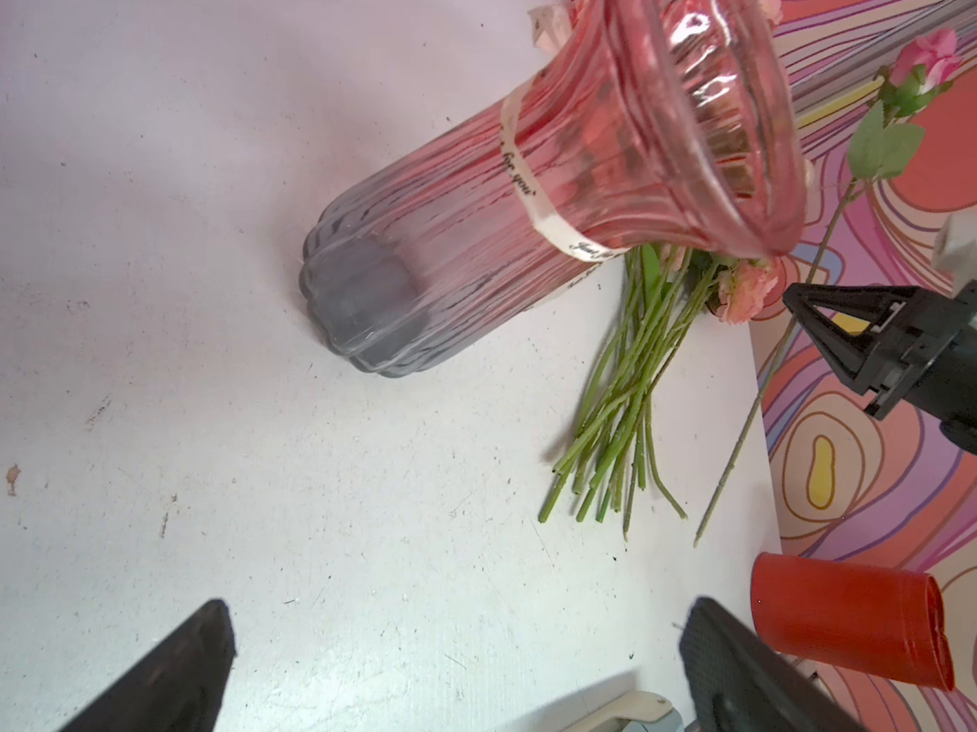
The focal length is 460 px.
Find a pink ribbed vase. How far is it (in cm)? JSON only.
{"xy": [507, 232], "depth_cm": 16.5}
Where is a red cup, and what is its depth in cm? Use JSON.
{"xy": [852, 631], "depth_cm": 47.9}
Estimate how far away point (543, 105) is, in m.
0.140
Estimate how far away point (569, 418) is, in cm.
39.6
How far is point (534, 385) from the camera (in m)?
0.375
